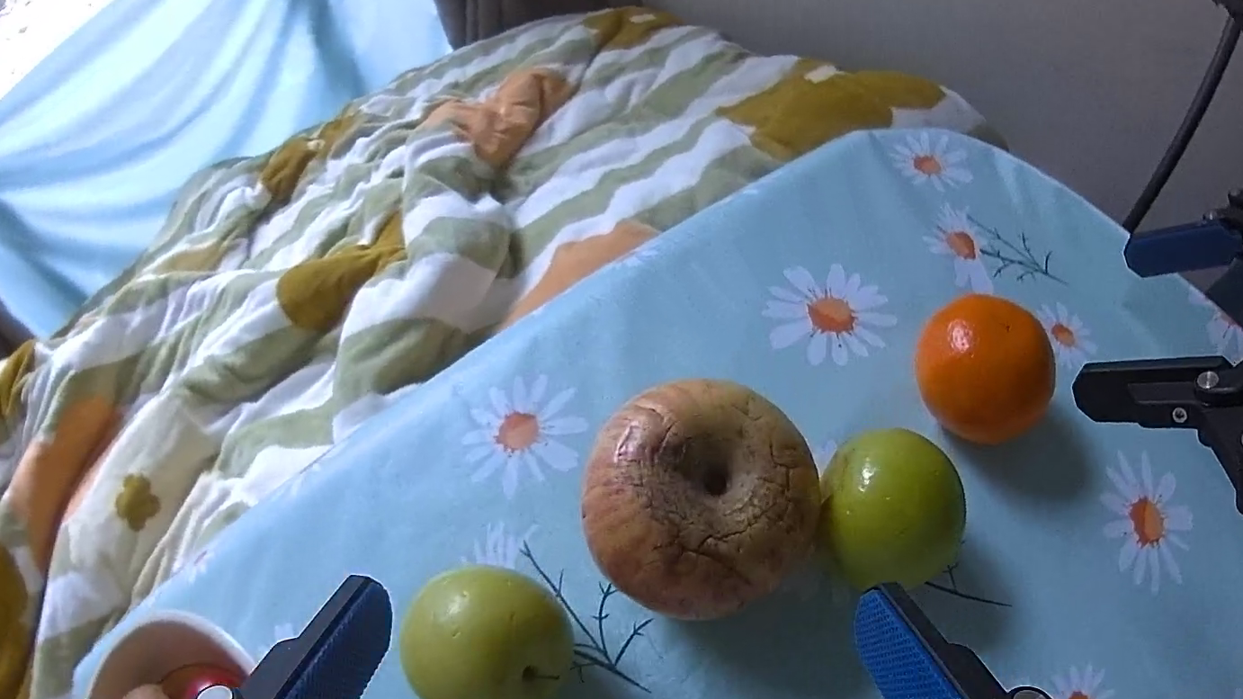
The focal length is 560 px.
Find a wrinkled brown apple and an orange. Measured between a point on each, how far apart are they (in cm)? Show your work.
Wrinkled brown apple: at (699, 497), depth ≈ 14.4 cm
Orange: at (985, 367), depth ≈ 16.4 cm
Gap across the image ≈ 11.3 cm
Depth gap = 16.4 − 14.4 = 2.0 cm
Distance = √(gap across the image² + depth gap²) = √(11.3² + 2.0²) = 11.5 cm
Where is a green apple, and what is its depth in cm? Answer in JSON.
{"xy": [485, 648], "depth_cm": 14.2}
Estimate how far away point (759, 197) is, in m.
0.28
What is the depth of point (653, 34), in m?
0.78
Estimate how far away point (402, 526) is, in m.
0.22
